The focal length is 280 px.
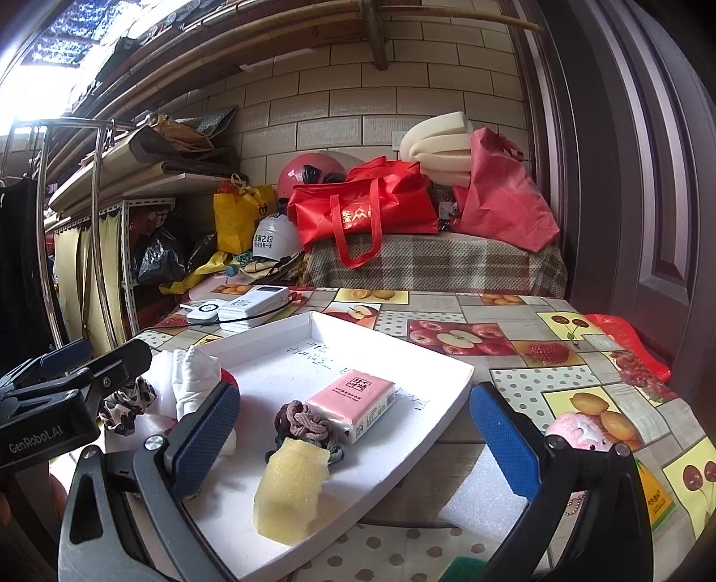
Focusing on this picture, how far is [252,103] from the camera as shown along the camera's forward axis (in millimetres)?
952

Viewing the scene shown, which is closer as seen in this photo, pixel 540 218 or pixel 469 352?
pixel 469 352

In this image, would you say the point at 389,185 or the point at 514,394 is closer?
the point at 514,394

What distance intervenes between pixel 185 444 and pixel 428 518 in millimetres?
159

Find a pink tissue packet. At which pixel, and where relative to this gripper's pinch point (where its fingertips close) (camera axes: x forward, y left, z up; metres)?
(354, 403), offset (0.089, 0.002, -0.046)

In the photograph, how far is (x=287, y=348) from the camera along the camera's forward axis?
36.2cm

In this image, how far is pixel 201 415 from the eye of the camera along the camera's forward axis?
3.14 inches

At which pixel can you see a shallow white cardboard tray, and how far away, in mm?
[448, 381], 252 mm

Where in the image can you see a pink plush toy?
(577, 432)

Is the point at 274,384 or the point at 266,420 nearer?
the point at 266,420

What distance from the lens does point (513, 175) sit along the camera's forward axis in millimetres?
595

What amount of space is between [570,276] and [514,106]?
742mm

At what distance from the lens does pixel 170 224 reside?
0.91 metres

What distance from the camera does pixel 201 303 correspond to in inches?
21.54

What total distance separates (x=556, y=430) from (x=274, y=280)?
31.26 inches

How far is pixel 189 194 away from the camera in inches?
39.66

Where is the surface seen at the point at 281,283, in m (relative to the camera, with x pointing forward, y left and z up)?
(0.829, 0.226, 0.061)

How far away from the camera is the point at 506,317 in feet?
1.52

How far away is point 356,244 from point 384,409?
54.2 cm

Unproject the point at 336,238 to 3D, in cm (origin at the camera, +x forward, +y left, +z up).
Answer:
(70.1, 4.8, 16.8)
